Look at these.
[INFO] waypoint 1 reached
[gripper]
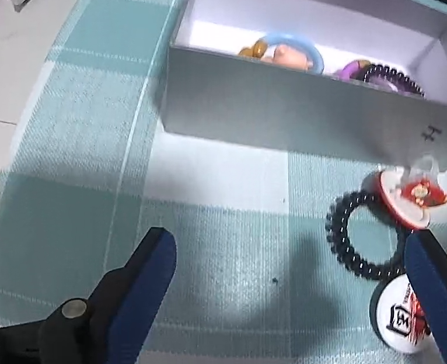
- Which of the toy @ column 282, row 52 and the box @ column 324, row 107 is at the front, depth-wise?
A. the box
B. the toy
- A.
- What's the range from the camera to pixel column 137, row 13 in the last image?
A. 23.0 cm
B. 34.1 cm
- A.
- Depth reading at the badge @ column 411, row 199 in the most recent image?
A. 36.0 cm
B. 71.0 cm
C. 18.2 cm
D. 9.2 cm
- C.
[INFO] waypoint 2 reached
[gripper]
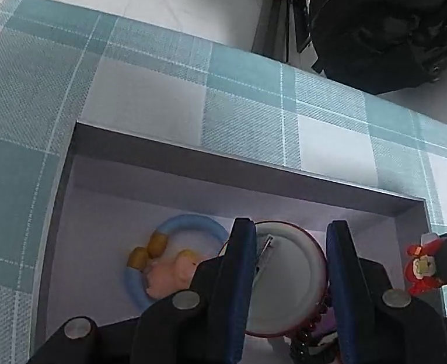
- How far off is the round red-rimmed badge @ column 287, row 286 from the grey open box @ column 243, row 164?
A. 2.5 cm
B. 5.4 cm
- B.
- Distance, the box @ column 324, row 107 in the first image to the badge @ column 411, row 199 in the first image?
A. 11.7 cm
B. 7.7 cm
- B.
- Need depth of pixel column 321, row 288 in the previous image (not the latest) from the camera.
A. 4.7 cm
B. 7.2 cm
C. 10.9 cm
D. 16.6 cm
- D.
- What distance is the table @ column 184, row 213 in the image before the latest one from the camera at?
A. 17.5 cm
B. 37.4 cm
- A.
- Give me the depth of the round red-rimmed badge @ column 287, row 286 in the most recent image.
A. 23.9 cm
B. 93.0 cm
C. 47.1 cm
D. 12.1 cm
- D.
